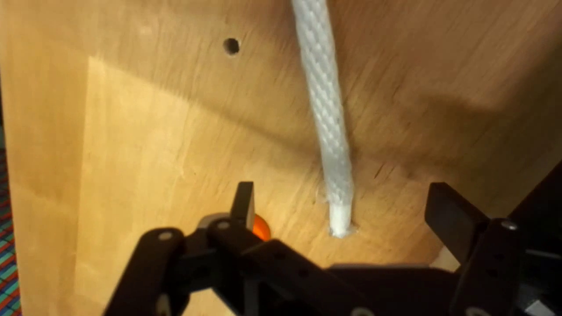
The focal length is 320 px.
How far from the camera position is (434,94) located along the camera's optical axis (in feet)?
0.548

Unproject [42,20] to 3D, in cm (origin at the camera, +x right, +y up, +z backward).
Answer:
(-14.7, 8.5, -19.8)

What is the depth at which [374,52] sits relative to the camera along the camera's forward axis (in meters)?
0.164

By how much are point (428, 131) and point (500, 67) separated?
44 millimetres

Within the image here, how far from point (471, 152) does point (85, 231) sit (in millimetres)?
308

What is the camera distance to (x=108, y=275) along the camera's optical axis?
0.313m

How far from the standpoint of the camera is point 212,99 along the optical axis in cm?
19.7

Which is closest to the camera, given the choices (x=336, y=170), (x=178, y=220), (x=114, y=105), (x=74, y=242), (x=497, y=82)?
(x=497, y=82)

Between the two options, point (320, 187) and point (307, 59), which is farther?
point (320, 187)

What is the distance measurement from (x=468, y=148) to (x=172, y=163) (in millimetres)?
187

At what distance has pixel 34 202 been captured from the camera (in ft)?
0.937

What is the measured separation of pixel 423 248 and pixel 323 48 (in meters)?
0.146

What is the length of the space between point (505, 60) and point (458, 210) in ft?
0.257

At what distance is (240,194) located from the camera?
140 mm

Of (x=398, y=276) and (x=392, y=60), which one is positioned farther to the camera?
(x=392, y=60)

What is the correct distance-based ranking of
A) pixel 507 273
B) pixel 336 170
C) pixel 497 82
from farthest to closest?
pixel 336 170 → pixel 497 82 → pixel 507 273

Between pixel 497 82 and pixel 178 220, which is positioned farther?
pixel 178 220

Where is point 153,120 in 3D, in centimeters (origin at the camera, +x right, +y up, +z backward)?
(-8.6, 2.6, -21.4)

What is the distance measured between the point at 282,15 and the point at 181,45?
62mm

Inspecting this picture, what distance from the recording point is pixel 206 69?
0.189m

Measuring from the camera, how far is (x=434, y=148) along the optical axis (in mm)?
181

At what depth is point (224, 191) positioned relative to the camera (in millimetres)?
230

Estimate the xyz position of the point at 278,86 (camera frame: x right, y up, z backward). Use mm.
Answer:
(-3, 42, -184)
